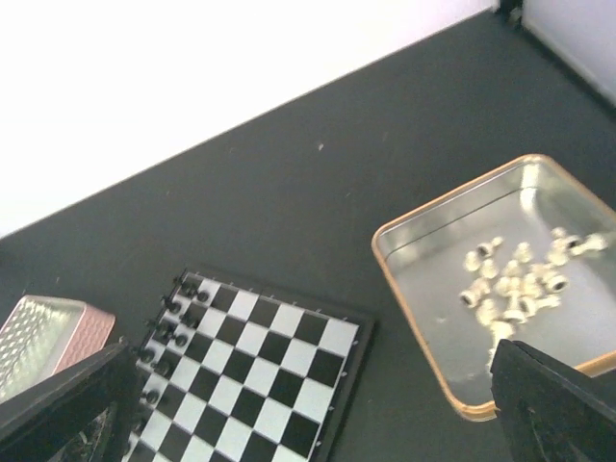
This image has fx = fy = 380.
[request] Determine if the end effector, advanced 4 in along its pointing direction, would still be short of the board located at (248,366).
[reply] yes
[request] How far apart are the jaw tips and the metal tin located at (526,197)? Report lengths in inches. Answer in a sentence.
[reply] I estimate 14.5 in.
[request] Please report the left/right offset of the board from the gripper. Report lengths in inches. Answer in a sentence.
[reply] My estimate is 2.6 in left.
[request] How far do you have to raise or lower the gripper, in its own frame, to point straight at the board? Report lengths in inches. Tell me briefly.
[reply] Around 9.1 in down, I think.
